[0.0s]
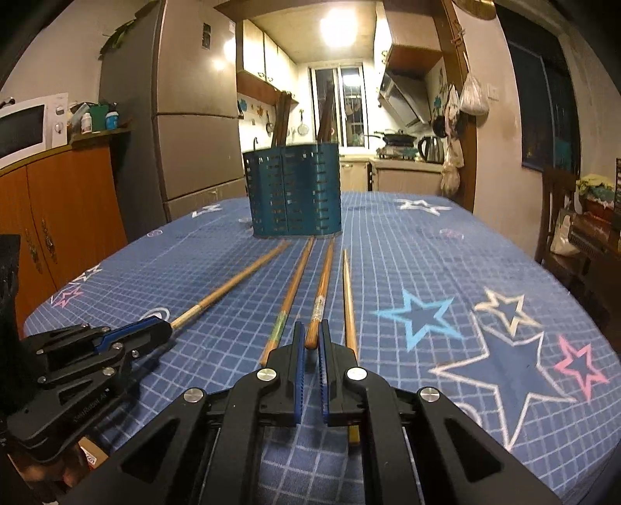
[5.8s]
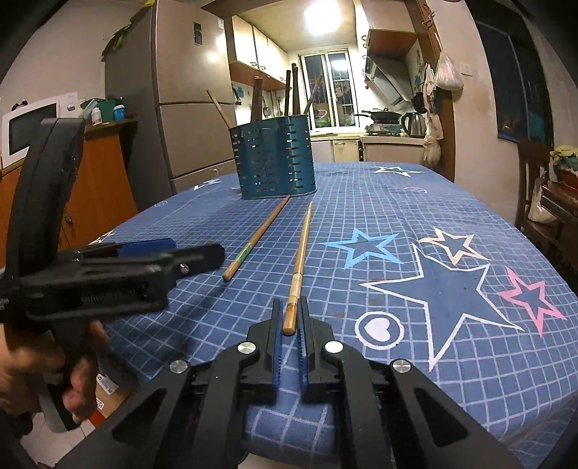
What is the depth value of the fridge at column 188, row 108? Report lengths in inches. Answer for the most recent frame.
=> ~32.1 in
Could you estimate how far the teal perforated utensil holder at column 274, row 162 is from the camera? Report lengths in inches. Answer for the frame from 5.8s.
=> ~14.0 in
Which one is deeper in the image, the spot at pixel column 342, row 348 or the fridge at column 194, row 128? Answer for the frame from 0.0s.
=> the fridge at column 194, row 128
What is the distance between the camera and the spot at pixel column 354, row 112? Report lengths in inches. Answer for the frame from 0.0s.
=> ~114.2 in
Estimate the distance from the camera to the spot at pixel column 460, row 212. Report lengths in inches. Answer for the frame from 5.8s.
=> ~9.0 in
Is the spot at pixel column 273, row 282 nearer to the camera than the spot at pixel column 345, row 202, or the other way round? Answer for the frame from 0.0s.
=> the spot at pixel column 273, row 282
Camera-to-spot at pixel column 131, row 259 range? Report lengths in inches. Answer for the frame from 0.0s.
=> ~13.7 in
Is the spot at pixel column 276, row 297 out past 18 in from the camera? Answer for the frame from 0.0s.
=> no
